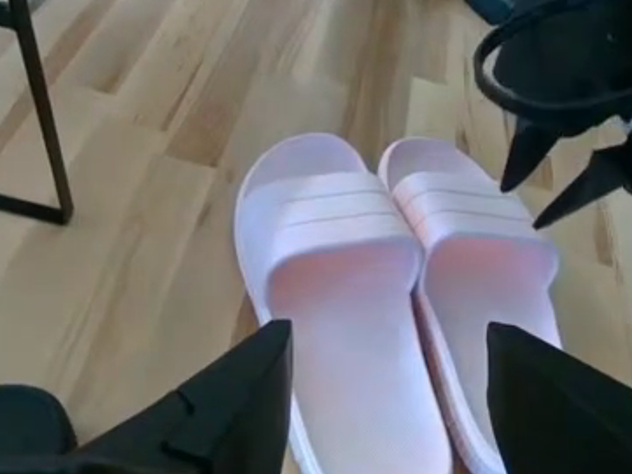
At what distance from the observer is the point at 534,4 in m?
0.26

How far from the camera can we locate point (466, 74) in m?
0.55

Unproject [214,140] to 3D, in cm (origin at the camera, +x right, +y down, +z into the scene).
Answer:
(-7.4, -7.1, 42.5)

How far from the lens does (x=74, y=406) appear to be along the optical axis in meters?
0.29

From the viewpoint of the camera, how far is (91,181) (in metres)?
0.38

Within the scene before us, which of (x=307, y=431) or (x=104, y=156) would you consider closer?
(x=307, y=431)

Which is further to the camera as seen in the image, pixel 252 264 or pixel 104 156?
pixel 104 156

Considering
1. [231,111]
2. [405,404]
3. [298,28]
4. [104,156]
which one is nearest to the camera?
[405,404]

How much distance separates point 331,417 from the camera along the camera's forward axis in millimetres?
304

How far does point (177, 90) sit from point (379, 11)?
24.8cm

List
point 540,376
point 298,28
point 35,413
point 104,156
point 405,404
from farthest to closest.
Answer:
1. point 298,28
2. point 104,156
3. point 405,404
4. point 35,413
5. point 540,376

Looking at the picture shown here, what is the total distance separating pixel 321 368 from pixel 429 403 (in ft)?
0.21

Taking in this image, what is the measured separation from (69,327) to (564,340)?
1.020ft

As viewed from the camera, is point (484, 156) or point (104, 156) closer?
point (104, 156)

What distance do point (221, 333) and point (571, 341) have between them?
234 mm

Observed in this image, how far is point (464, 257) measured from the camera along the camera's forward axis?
1.087ft

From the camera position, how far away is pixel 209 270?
356 mm

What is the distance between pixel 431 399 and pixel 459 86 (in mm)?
329

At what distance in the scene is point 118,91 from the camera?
437 millimetres

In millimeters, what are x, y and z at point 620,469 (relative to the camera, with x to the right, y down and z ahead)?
(34, 26, 60)

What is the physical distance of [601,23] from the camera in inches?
9.67

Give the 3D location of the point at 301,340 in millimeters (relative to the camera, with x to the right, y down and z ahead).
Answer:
(-7, 59, 325)

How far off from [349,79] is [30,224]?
0.28 metres
